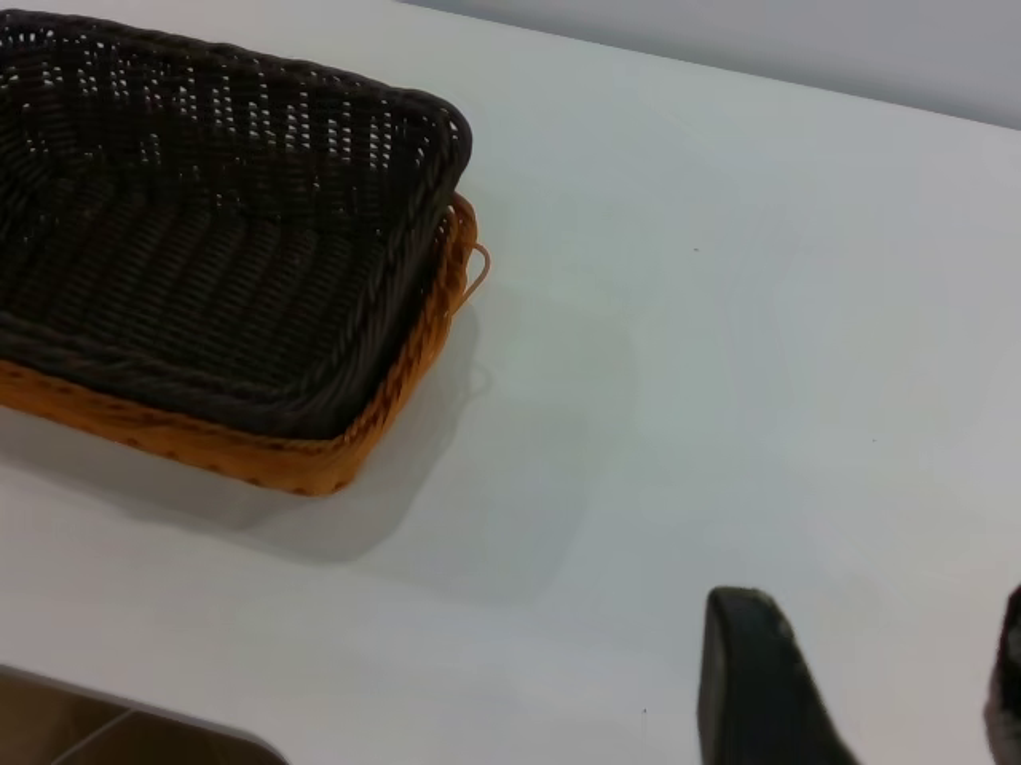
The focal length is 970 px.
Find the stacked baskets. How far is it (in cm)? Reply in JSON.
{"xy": [190, 239], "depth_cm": 61.9}
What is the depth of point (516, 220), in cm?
65.6
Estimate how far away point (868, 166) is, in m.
0.70
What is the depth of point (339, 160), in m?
0.58
